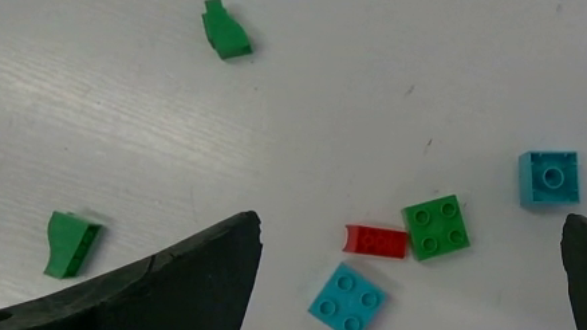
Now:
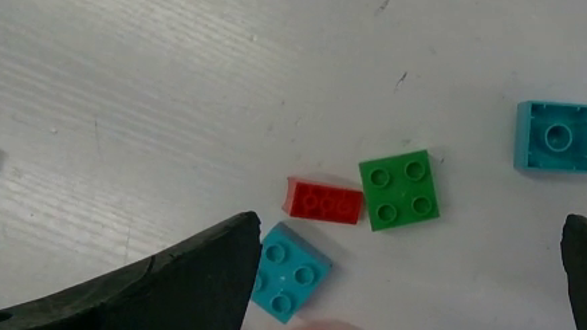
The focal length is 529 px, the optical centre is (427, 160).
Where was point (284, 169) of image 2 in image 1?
[342, 219]
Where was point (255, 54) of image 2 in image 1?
[315, 131]
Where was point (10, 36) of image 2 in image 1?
[125, 129]
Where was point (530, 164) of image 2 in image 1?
[534, 199]
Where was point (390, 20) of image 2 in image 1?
[416, 100]
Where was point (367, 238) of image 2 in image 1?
[412, 271]
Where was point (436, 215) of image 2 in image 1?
[467, 244]
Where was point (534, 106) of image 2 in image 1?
[532, 155]
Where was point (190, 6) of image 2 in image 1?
[265, 98]
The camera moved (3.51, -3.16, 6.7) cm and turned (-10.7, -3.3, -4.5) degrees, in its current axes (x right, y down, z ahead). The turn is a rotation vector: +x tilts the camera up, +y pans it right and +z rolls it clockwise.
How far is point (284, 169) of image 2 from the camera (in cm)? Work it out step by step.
Same point in image 1: (342, 219)
Lens distortion: small
With the camera's turn undone = (342, 219) rotated by (10.7, 3.3, 4.5) degrees = (373, 114)
Parallax in x = 373 - 284 = 89 px
Pixels from centre = 373 - 427 = -54 px
Depth = (focal length · move right - pixels from centre · move ahead) / parallax = (529 · 3.51 - (-54) · 6.7) / 89 = (1856.79 - (-361.8)) / 89 = 2218.59 / 89 = 24.9 cm
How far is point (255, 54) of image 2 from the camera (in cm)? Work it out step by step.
Same point in image 1: (315, 131)
Lens distortion: small
With the camera's turn undone = (315, 131) rotated by (10.7, 3.3, 4.5) degrees = (350, 23)
Parallax in x = 350 - 255 = 95 px
Pixels from centre = 350 - 427 = -77 px
Depth = (focal length · move right - pixels from centre · move ahead) / parallax = (529 · 3.51 - (-77) · 6.7) / 95 = (1856.79 - (-515.9)) / 95 = 2372.69 / 95 = 25.0 cm
